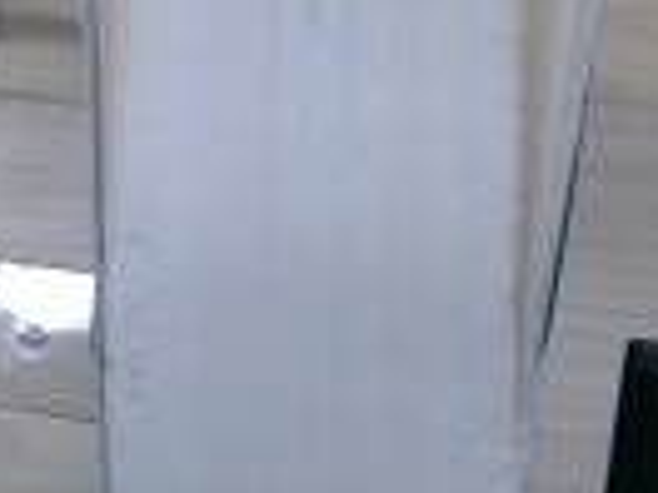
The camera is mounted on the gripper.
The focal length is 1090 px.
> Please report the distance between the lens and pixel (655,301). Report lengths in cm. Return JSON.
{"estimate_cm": 33.9}
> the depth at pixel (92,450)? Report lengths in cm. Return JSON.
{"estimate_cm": 31.5}
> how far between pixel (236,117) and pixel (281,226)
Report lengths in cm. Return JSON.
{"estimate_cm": 0.9}
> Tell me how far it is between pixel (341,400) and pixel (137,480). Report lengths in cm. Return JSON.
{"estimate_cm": 1.6}
